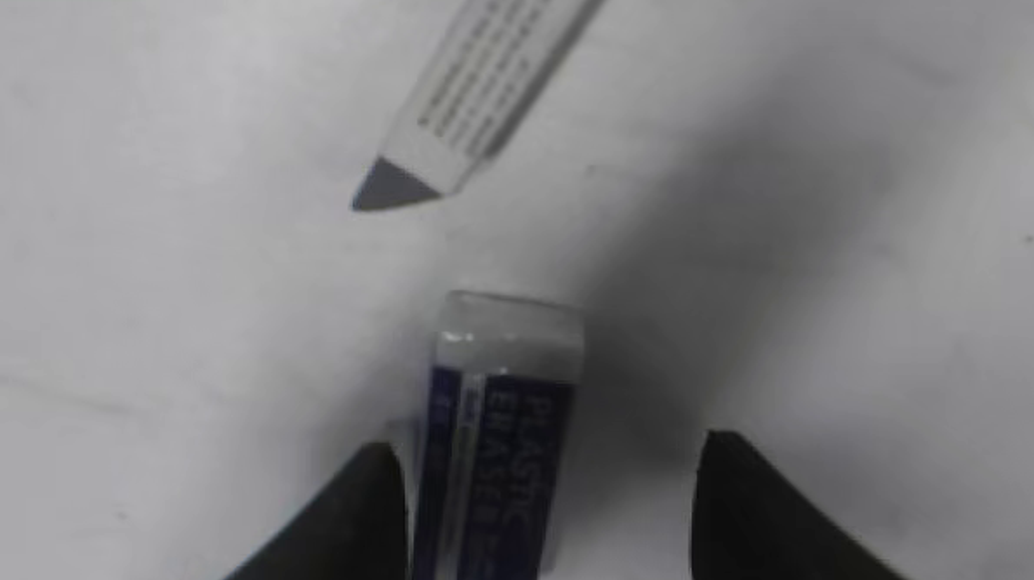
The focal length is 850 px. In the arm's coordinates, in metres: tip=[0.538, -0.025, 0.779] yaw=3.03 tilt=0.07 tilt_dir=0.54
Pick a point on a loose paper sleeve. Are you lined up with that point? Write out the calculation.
Loose paper sleeve: at (506, 56)
Spot straight below the gripper: (551, 499)
Error right in the picture ≈ -0.005 m
Error up in the picture ≈ 0.062 m
Picture right, in the arm's axes = (cos(yaw), sin(yaw)) = (cos(3.03), sin(3.03)) = (-0.994, 0.111)
Picture up, in the arm's axes = (-sin(yaw), cos(yaw)) = (-0.111, -0.994)
Move = error right × picture right + error up × picture up = -0.005 × (-0.994, 0.111) + 0.062 × (-0.111, -0.994) = (-0.002, -0.062) m
New position = tip + move = (0.538, -0.025) + (-0.002, -0.062) = (0.536, -0.087) m
Distance to move = √((-0.002)² + (-0.062)²) = 0.062 m
Lined up (within 0.02 m)? 0.062 ≥ 0.02, so no
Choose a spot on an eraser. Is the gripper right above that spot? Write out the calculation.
Eraser: at (494, 474)
Spot straight below the gripper: (551, 499)
Error right in the picture ≈ -0.008 m
Error up in the picture ≈ 0.004 m
Picture right, in the arm's axes = (cos(yaw), sin(yaw)) = (cos(3.03), sin(3.03)) = (-0.994, 0.111)
Picture up, in the arm's axes = (-sin(yaw), cos(yaw)) = (-0.111, -0.994)
Move = error right × picture right + error up × picture up = -0.008 × (-0.994, 0.111) + 0.004 × (-0.111, -0.994) = (0.008, -0.005) m
New position = tip + move = (0.538, -0.025) + (0.008, -0.005) = (0.546, -0.030) m
Distance to move = √(0.008² + (-0.005)²) = 0.009 m
Lined up (within 0.02 m)? 0.009 < 0.02, so yes
